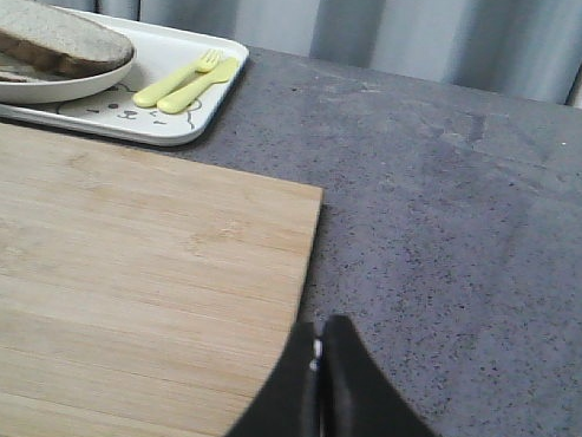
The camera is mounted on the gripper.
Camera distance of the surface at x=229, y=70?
about 63.1 cm

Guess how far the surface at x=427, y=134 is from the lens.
about 58.7 cm

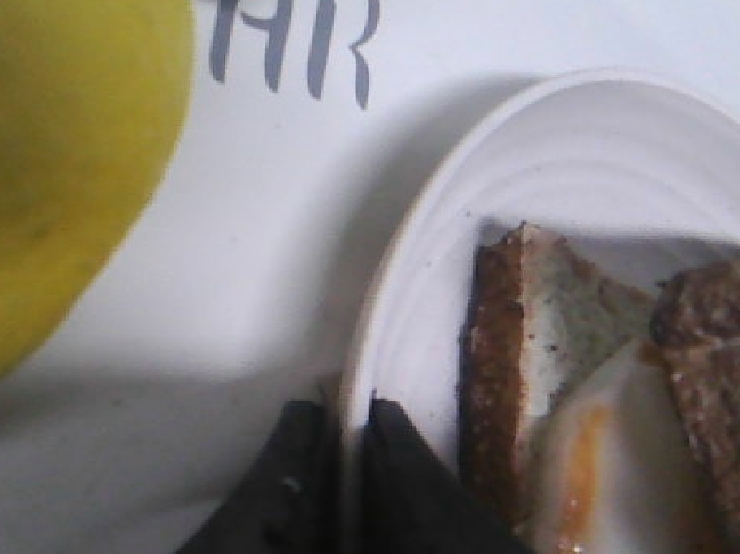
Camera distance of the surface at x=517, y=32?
about 19.9 cm

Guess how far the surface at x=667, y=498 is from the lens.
about 15.0 cm

